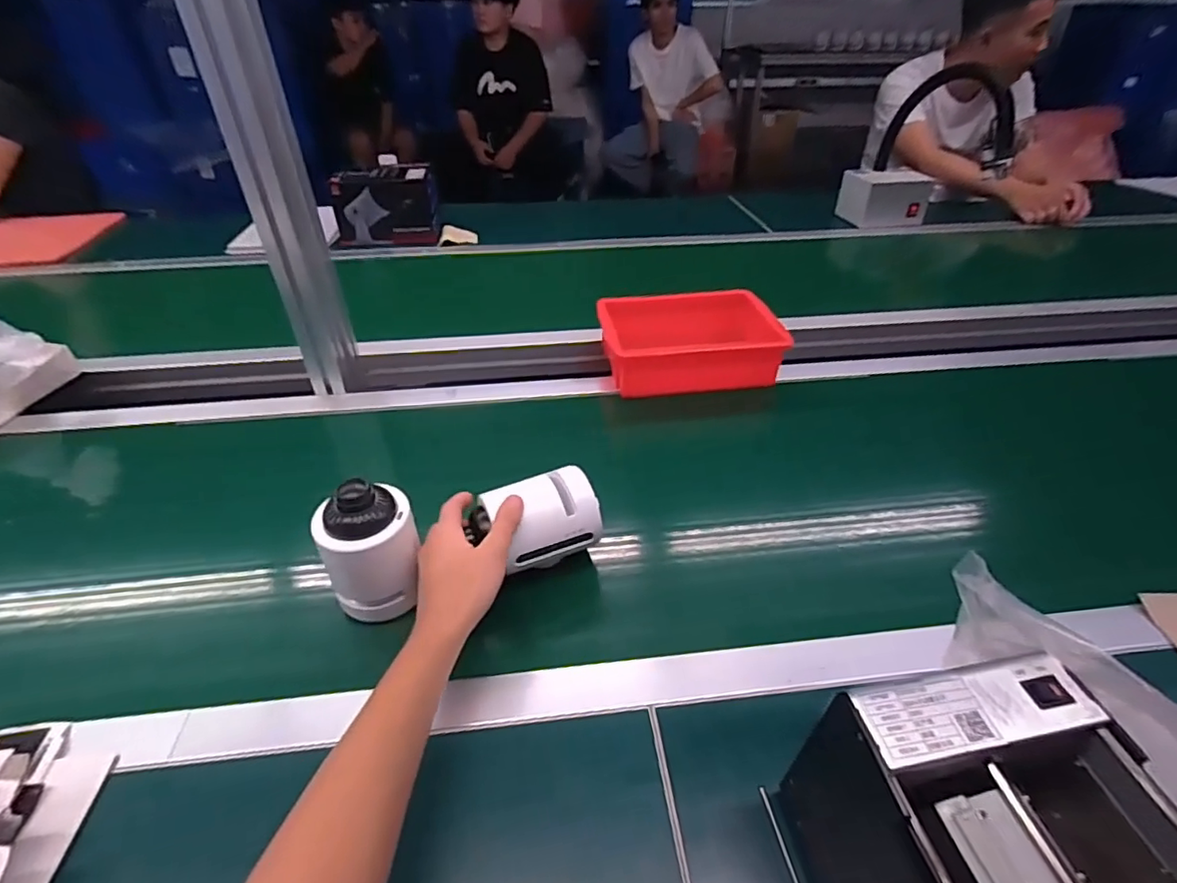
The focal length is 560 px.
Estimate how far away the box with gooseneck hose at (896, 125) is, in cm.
122.1
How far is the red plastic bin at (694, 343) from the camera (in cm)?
80.7
